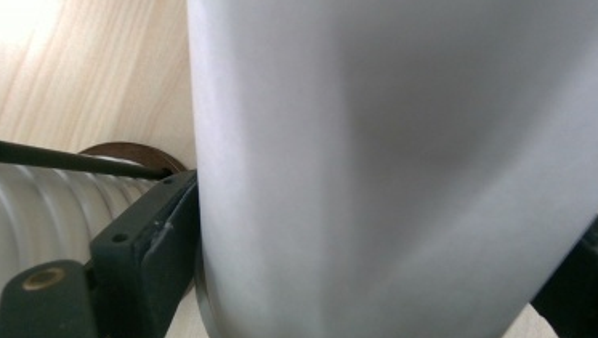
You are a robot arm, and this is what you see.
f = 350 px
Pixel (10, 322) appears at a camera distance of 2.0 inches.
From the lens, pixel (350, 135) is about 1.9 inches away.
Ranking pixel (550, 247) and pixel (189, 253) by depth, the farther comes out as pixel (189, 253).
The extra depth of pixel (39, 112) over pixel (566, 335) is 6.3 inches.
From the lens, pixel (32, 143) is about 8.9 inches away.
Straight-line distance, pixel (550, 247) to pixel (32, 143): 10.8 inches.
